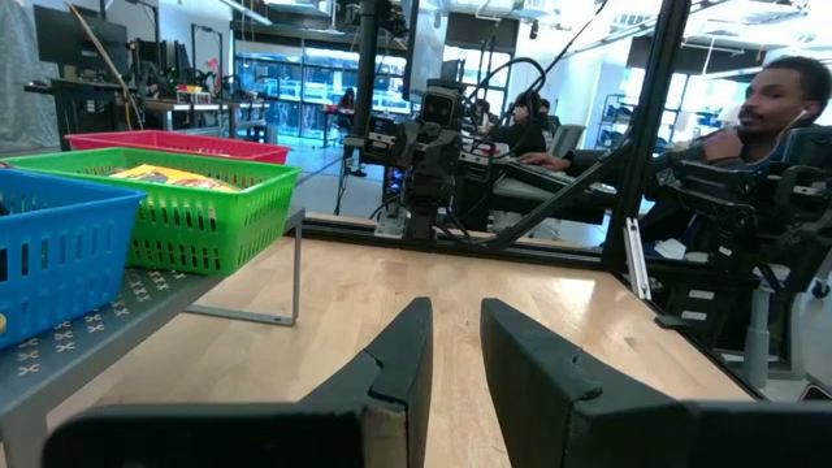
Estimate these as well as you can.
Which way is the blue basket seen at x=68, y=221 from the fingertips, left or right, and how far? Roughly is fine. left by 0.16 meters
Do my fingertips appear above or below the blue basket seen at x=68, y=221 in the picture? below
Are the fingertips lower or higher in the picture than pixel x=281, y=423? higher
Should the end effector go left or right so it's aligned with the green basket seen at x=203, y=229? left
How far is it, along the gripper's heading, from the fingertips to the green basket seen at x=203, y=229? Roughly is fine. 0.14 meters
